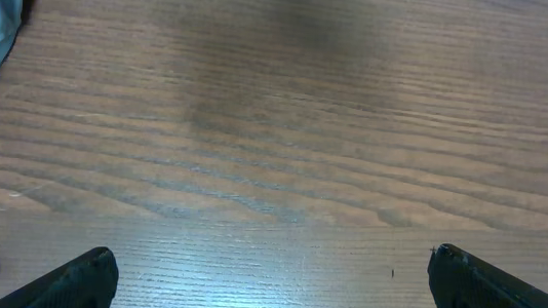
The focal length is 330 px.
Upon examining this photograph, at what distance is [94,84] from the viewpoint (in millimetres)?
241

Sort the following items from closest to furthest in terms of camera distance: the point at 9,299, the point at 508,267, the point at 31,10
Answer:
the point at 9,299
the point at 31,10
the point at 508,267

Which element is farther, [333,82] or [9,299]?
[333,82]

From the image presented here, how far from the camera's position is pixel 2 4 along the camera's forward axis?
206mm

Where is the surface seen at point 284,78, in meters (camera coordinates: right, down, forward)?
(0.008, -0.059, 0.258)

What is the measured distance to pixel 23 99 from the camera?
0.768ft

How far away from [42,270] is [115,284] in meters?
0.181

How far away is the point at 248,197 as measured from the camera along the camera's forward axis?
251 mm

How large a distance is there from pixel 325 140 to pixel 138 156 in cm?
14.1

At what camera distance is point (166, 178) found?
0.244m

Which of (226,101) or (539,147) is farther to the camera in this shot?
(539,147)

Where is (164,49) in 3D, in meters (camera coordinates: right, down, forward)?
(-0.082, -0.078, 0.248)

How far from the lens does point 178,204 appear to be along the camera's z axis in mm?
244

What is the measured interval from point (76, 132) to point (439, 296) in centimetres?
24.4

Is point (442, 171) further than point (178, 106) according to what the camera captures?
Yes

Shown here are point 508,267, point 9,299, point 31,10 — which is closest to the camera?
point 9,299

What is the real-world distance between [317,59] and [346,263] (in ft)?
0.527

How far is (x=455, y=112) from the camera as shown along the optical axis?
0.275 m

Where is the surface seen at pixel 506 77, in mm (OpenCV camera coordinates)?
(200, -66, 282)

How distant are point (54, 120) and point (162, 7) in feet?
0.373

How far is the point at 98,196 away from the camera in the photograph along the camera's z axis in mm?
238

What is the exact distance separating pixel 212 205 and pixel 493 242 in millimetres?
230

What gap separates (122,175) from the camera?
0.788 ft
